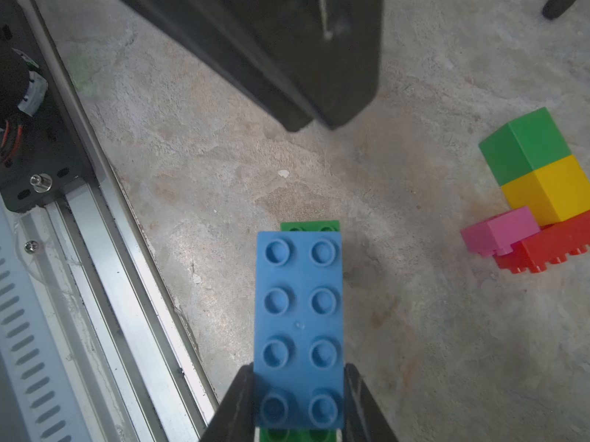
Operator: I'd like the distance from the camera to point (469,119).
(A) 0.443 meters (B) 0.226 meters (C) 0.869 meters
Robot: B
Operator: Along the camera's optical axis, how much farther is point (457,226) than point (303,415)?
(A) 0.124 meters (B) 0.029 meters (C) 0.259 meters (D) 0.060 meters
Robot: A
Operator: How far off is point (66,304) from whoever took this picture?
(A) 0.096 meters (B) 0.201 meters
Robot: B
